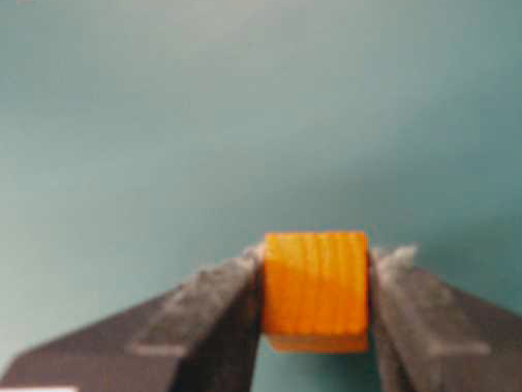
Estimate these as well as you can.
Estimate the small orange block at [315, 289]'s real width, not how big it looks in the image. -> The small orange block at [315, 289]: about 2.1 centimetres.
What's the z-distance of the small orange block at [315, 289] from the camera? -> It's about 13.8 centimetres away.
